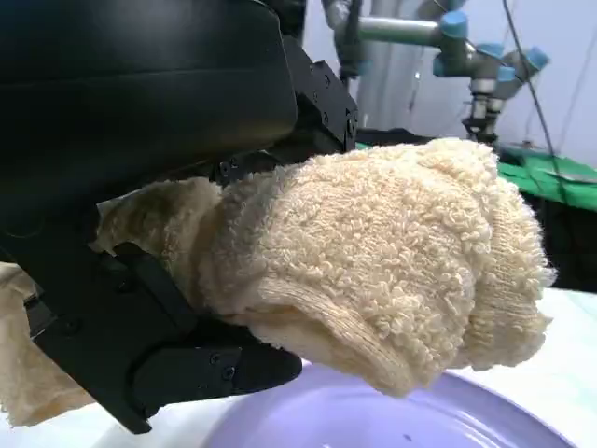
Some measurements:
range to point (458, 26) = 0.91 m.
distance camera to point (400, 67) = 1.47 m.
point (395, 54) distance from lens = 1.45 m.
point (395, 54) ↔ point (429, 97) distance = 0.22 m.
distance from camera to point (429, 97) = 1.48 m.
